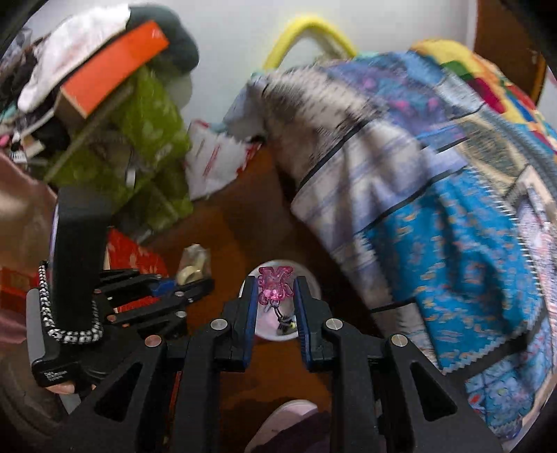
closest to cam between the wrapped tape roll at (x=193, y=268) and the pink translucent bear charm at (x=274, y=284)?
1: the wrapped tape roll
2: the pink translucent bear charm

2

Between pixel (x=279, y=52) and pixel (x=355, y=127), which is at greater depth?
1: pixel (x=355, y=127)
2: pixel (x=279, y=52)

2

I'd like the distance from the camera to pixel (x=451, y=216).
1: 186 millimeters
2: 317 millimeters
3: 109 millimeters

1

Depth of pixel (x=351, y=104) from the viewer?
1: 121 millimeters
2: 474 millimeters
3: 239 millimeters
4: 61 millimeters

3

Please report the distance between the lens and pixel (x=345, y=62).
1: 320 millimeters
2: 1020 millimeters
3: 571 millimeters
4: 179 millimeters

1

